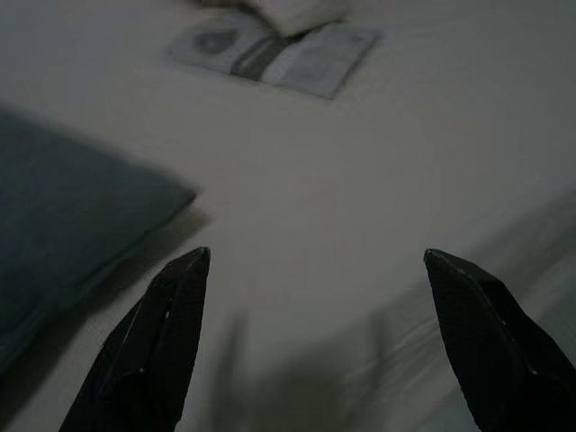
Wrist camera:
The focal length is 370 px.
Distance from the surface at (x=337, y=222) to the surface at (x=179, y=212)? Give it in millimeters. My estimate is 108 millimeters.
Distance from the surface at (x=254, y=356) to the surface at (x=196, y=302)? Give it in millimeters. My estimate is 128 millimeters.
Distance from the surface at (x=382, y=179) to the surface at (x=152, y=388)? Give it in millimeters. My estimate is 242 millimeters.
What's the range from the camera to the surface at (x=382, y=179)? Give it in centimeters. Roughly 28.2 centimeters from the viewpoint.
